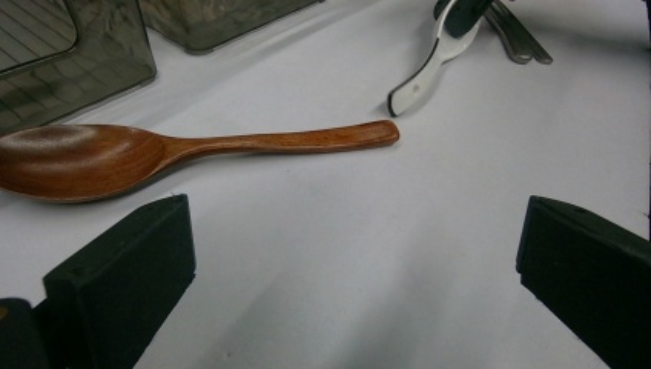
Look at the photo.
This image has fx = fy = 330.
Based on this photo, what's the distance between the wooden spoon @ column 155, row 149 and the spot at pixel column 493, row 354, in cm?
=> The segment joining the wooden spoon @ column 155, row 149 and the spot at pixel column 493, row 354 has a length of 16.0 cm.
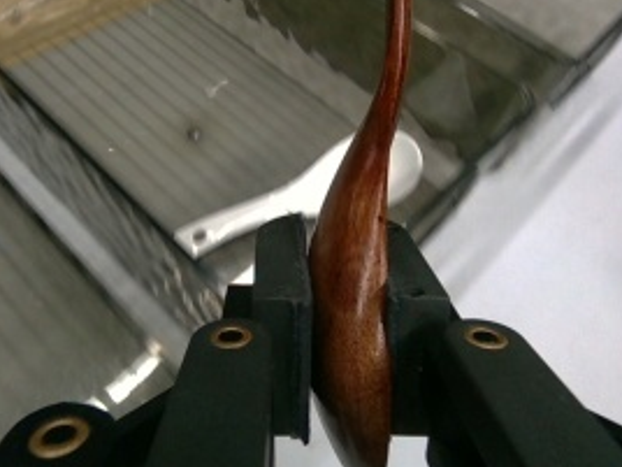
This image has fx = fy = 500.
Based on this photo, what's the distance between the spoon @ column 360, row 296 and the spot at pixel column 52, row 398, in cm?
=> The segment joining the spoon @ column 360, row 296 and the spot at pixel column 52, row 398 has a length of 16.0 cm.
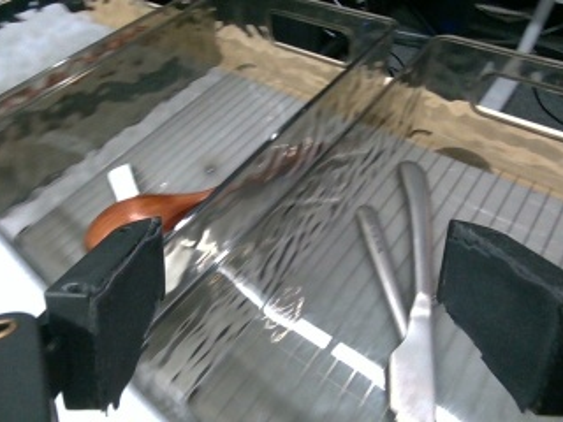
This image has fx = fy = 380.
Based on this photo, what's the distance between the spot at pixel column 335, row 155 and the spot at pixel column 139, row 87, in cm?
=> The segment joining the spot at pixel column 335, row 155 and the spot at pixel column 139, row 87 has a length of 19.7 cm.
